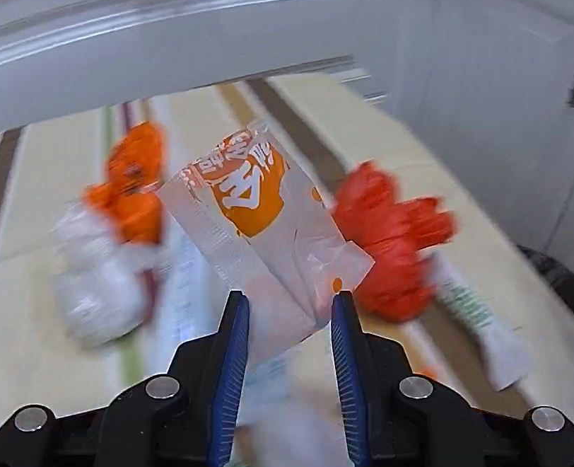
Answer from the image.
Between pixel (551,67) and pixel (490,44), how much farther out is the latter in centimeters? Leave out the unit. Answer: 8.3
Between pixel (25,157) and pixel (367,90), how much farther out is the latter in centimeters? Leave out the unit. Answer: 41.6
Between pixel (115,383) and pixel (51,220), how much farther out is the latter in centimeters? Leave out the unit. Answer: 9.3
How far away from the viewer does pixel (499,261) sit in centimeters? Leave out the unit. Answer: 26.7
